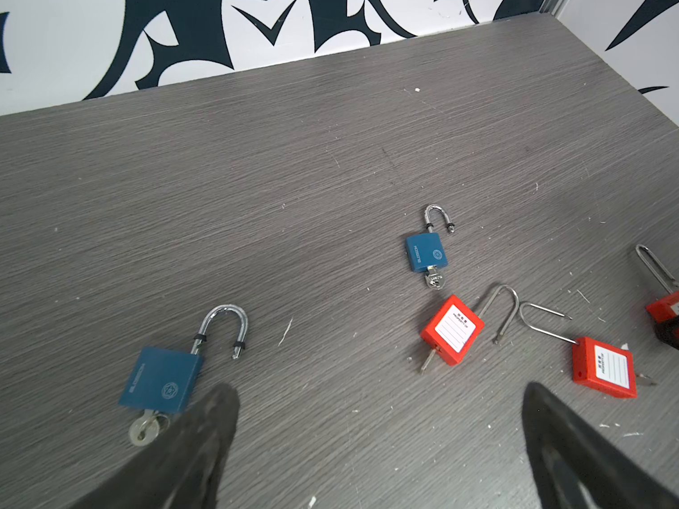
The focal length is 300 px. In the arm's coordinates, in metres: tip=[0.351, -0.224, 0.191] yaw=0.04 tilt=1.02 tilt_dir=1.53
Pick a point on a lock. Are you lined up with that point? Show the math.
Lock: pixel (425, 251)
Spot straight below the gripper: (344, 419)
Offset right in the picture ≈ 0.078 m
Offset up in the picture ≈ 0.140 m
Picture right, in the arm's axes = (cos(yaw), sin(yaw)) = (cos(0.04), sin(0.04)) = (0.999, 0.040)
Picture up, in the arm's axes = (-sin(yaw), cos(yaw)) = (-0.040, 0.999)
Move = offset right × picture right + offset up × picture up = 0.078 × (0.999, 0.040) + 0.140 × (-0.040, 0.999) = (0.072, 0.143) m
New position = tip + move = (0.351, -0.224) + (0.072, 0.143) = (0.423, -0.081) m
Length of the move = √(0.072² + 0.143²) = 0.160 m
Lined up (within 0.02 m)? 0.160 ≥ 0.02, so no
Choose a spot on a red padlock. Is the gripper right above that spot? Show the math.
Red padlock: pixel (676, 303)
Spot straight below the gripper: (344, 419)
Offset right in the picture ≈ 0.347 m
Offset up in the picture ≈ 0.095 m
Picture right, in the arm's axes = (cos(yaw), sin(yaw)) = (cos(0.04), sin(0.04)) = (0.999, 0.040)
Picture up, in the arm's axes = (-sin(yaw), cos(yaw)) = (-0.040, 0.999)
Move = offset right × picture right + offset up × picture up = 0.347 × (0.999, 0.040) + 0.095 × (-0.040, 0.999) = (0.343, 0.109) m
New position = tip + move = (0.351, -0.224) + (0.343, 0.109) = (0.694, -0.115) m
Length of the move = √(0.343² + 0.109²) = 0.360 m
Lined up (within 0.02 m)? 0.360 ≥ 0.02, so no
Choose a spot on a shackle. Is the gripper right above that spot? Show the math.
Shackle: pixel (234, 308)
Spot straight below the gripper: (344, 419)
Offset right in the picture ≈ -0.101 m
Offset up in the picture ≈ 0.080 m
Picture right, in the arm's axes = (cos(yaw), sin(yaw)) = (cos(0.04), sin(0.04)) = (0.999, 0.040)
Picture up, in the arm's axes = (-sin(yaw), cos(yaw)) = (-0.040, 0.999)
Move = offset right × picture right + offset up × picture up = -0.101 × (0.999, 0.040) + 0.080 × (-0.040, 0.999) = (-0.104, 0.076) m
New position = tip + move = (0.351, -0.224) + (-0.104, 0.076) = (0.247, -0.148) m
Length of the move = √((-0.104)² + 0.076²) = 0.129 m
Lined up (within 0.02 m)? 0.129 ≥ 0.02, so no
